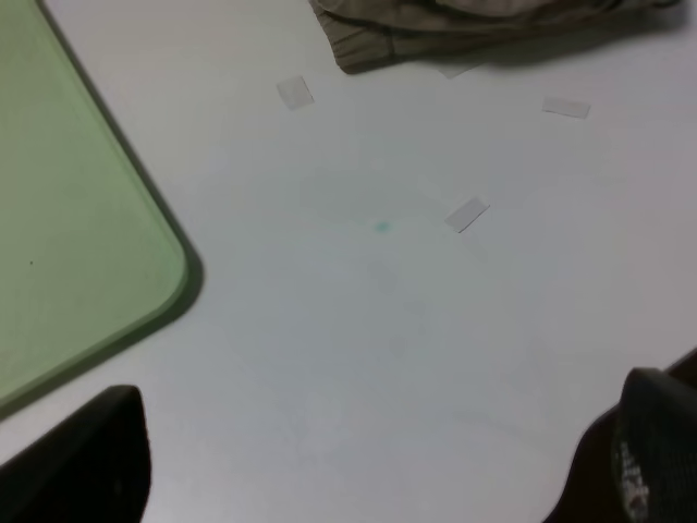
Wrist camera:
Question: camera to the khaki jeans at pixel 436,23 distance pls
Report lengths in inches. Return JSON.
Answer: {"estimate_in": 17.6}

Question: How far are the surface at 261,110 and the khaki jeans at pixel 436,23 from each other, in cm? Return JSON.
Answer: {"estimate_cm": 13.4}

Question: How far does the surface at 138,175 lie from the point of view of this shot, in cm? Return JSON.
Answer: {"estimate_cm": 43.8}

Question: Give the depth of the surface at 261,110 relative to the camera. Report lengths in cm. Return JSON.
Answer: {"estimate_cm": 47.3}

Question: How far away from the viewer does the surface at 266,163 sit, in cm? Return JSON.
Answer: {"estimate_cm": 44.9}

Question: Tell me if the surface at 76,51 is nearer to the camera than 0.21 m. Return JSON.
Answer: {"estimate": false}

